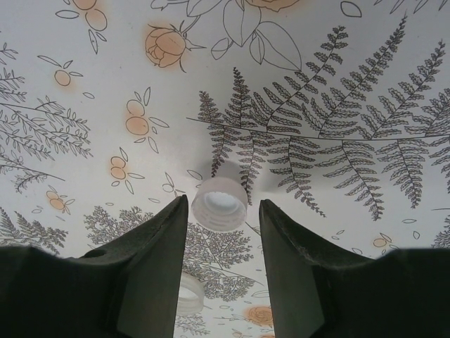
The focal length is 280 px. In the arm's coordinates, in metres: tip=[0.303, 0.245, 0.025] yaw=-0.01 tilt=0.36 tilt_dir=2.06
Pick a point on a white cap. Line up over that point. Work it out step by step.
White cap: at (219, 204)
Going straight down, the gripper lands at: (224, 198)
Error right in the image ≈ -0.003 m
Error up in the image ≈ -0.004 m
Image right, in the arm's axes = (cos(yaw), sin(yaw)) = (cos(-0.01), sin(-0.01)) = (1.000, -0.010)
Image up, in the arm's axes = (-sin(yaw), cos(yaw)) = (0.010, 1.000)
Move = error right × image right + error up × image up = -0.003 × (1.000, -0.010) + (-0.004) × (0.010, 1.000) = (-0.003, -0.004) m
New position = tip + move = (0.303, 0.245) + (-0.003, -0.004) = (0.300, 0.241) m
Distance to move = √((-0.003)² + (-0.004)²) = 0.005 m
Lined up before the move (within 0.02 m)? 0.005 < 0.02, so yes
